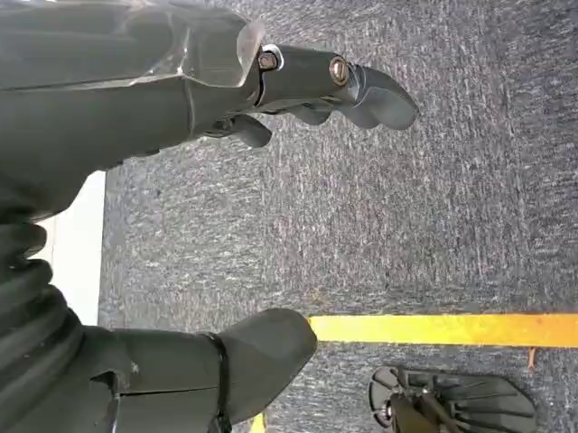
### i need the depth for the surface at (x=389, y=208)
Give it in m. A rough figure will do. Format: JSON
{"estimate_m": 0.63}

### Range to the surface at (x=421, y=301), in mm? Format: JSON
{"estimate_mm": 583}

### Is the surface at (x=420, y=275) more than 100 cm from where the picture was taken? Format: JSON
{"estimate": false}

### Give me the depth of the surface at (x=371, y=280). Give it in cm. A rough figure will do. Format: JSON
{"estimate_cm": 64}

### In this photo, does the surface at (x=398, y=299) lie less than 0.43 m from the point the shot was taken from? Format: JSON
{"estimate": false}

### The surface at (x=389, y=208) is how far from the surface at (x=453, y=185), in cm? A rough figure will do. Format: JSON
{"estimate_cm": 11}

